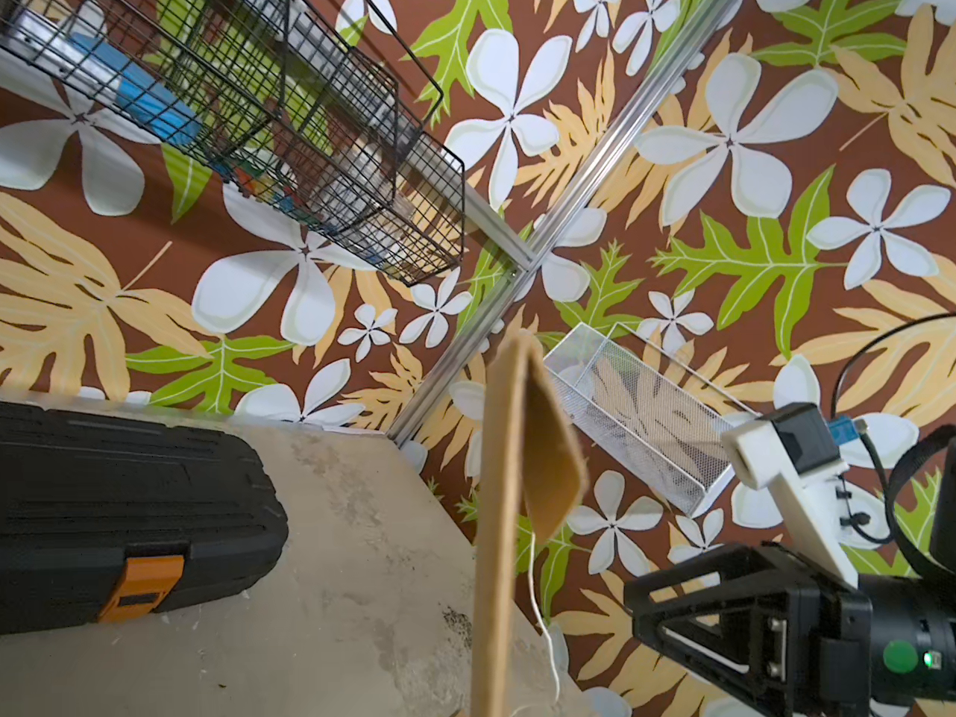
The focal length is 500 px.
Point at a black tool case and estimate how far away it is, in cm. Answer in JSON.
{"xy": [28, 518], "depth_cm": 28.9}
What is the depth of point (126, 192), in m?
0.42
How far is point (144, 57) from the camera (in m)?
0.37
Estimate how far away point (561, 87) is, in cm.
67.1
